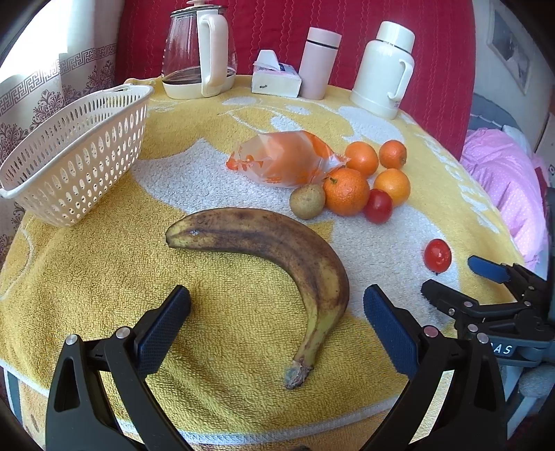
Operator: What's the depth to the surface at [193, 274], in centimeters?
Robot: 12.6 centimeters
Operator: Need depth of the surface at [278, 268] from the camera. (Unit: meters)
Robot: 0.138 meters
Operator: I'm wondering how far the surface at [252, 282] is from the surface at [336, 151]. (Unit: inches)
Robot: 7.9 inches
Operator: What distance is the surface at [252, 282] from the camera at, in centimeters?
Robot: 12.9 centimeters
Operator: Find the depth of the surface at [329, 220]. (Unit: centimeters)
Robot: 17.3 centimeters
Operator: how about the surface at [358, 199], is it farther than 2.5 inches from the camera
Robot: yes
